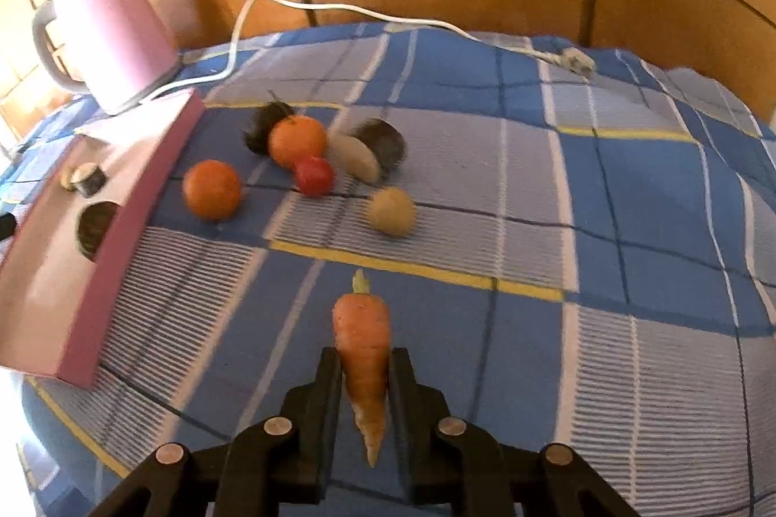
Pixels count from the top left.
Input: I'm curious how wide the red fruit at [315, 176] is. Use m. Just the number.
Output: 0.025
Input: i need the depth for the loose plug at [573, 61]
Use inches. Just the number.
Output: 10.3
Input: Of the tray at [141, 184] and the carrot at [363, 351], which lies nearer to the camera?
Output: carrot
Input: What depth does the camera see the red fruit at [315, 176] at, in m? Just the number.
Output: 0.208
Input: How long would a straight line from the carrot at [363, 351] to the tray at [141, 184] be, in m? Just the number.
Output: 0.212
